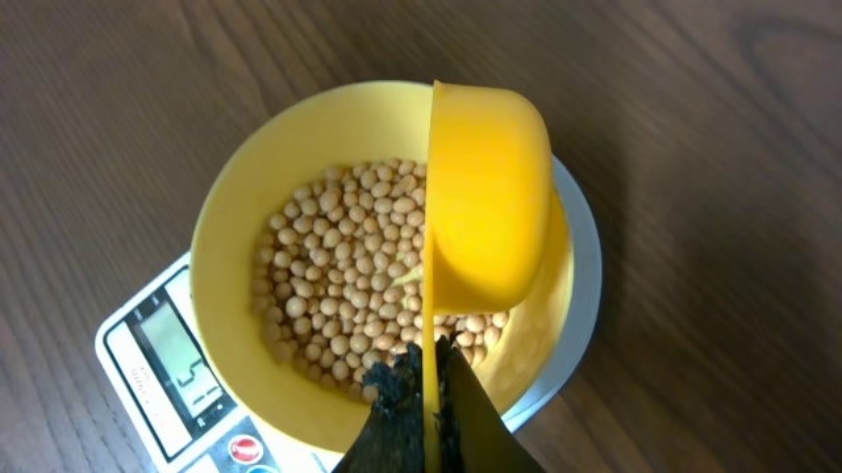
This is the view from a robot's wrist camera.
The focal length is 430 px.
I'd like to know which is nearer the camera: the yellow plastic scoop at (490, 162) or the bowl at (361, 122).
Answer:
the yellow plastic scoop
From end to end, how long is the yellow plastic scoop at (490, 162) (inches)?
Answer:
roughly 2.2 in
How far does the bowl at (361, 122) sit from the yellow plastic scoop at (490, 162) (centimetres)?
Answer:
roughly 7.9 cm
